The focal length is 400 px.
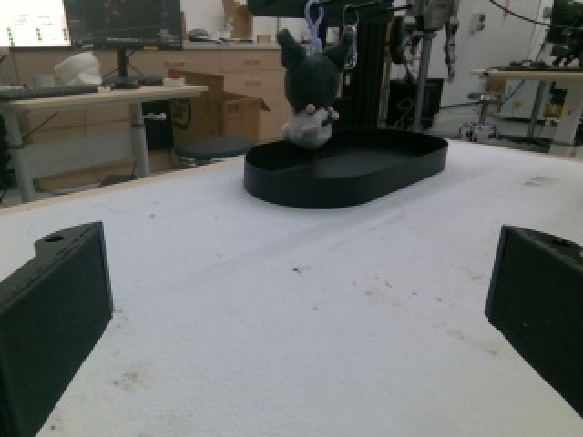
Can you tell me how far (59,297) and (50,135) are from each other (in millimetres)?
2141

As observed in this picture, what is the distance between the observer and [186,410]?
15.7cm

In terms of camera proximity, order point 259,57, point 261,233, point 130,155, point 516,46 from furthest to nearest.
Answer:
point 516,46 > point 259,57 > point 130,155 > point 261,233

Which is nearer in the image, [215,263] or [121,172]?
[215,263]

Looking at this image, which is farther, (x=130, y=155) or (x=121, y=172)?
(x=121, y=172)

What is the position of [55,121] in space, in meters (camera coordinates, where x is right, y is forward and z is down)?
(-1.165, 1.845, -0.482)

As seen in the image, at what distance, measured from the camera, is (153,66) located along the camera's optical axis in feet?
7.21

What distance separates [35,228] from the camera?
31.2 centimetres

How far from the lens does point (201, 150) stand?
1.35 m

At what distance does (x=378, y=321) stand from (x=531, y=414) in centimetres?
7.5

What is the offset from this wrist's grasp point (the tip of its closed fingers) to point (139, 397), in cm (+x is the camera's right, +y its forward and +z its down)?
(-6.5, 4.8, 7.0)

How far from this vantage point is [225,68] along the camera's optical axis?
254.6 cm

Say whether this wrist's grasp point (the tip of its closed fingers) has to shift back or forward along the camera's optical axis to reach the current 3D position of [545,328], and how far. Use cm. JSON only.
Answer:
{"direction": "back", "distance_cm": 3.3}

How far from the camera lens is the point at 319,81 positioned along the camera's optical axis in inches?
17.61

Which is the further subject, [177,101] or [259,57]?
[259,57]

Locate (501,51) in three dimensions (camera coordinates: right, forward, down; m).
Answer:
(2.174, 4.269, -1.735)

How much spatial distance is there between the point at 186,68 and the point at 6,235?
90.62 inches

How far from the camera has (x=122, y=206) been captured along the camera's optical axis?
364 millimetres

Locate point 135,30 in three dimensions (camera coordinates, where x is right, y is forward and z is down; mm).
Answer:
(-693, 1690, -840)

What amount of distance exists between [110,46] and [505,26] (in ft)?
13.37

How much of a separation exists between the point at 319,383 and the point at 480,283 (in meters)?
0.14

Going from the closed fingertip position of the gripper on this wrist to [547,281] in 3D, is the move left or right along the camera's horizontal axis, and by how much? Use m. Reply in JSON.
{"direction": "right", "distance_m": 0.048}

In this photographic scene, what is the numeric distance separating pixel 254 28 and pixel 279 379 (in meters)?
3.12

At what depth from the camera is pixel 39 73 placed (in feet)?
5.32

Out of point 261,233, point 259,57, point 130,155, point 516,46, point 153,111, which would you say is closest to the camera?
point 261,233

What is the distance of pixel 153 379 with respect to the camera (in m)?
0.17

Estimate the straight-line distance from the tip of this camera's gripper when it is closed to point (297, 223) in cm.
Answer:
22.7
